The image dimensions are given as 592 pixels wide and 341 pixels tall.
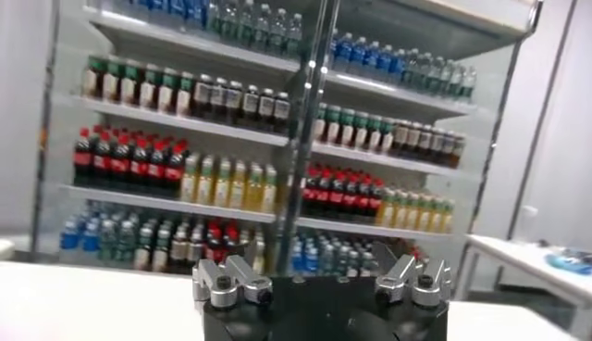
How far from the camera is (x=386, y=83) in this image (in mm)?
1503

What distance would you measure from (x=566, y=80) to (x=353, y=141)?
6.408 ft

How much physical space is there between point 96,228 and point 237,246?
57.8cm

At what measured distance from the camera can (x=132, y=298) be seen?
0.491 meters

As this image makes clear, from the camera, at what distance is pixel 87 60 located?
1246 millimetres

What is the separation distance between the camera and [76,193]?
118.1 cm

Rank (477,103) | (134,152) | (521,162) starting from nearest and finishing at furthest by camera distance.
(134,152) < (477,103) < (521,162)

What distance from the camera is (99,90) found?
1.227 meters

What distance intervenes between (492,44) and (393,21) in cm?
51.9

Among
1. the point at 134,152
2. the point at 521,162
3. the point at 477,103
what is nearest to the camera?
the point at 134,152

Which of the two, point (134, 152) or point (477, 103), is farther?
point (477, 103)

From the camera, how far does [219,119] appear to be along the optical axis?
1319 mm

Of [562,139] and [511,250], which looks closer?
[511,250]

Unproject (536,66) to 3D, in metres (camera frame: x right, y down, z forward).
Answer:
(1.726, -0.775, 2.179)

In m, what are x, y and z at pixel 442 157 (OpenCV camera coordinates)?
(0.761, -0.087, 1.604)

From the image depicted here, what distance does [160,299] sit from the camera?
50.4cm

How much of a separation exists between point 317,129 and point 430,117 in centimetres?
81.6

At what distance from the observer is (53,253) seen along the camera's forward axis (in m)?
1.195

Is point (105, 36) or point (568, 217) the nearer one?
point (105, 36)

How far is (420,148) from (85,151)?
4.981ft

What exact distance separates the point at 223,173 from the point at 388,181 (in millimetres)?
988

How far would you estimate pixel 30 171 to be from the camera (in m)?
1.692

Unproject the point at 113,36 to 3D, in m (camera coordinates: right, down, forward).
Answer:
(-0.836, -0.614, 1.352)
